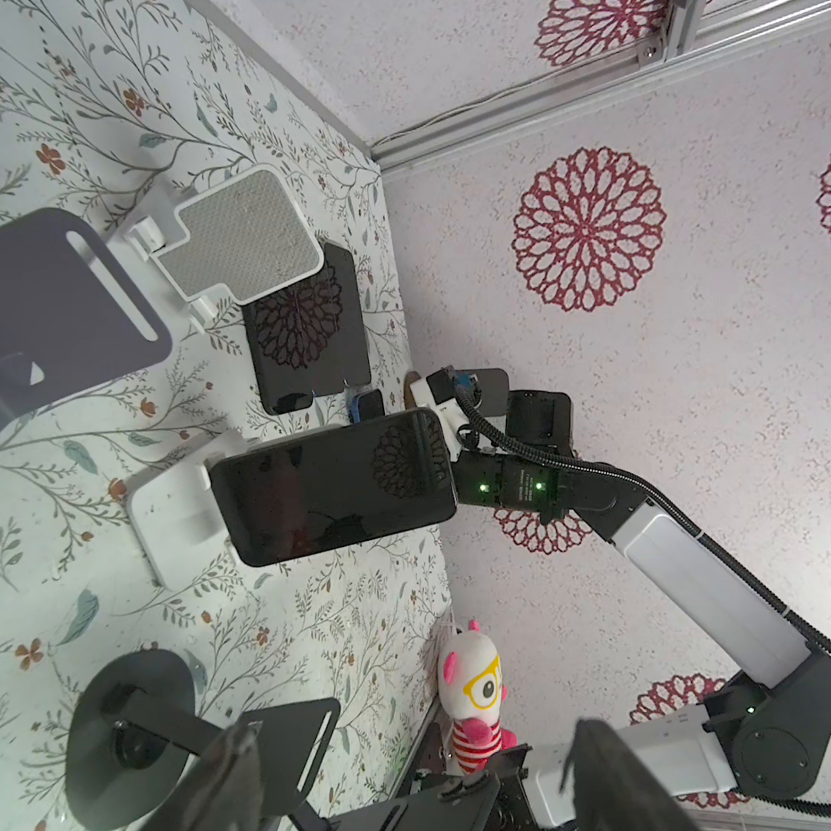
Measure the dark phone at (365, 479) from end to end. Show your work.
Actual span ≈ 14.5 cm
Edge pixels: (224, 516), (448, 459)
Apparent span = √((448 − 224)² + (516 − 459)²) = 231 px
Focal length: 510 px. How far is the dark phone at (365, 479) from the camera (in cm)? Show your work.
Distance = focal length × actual span / apparent span = 510 × 14.5 / 231 = 32.0 cm
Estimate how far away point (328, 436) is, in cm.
31.1
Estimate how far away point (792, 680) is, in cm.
44.2
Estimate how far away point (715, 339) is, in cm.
71.4
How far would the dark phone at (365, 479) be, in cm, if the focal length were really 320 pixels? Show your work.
Distance = focal length × actual span / apparent span = 320 × 14.5 / 231 = 20.1 cm
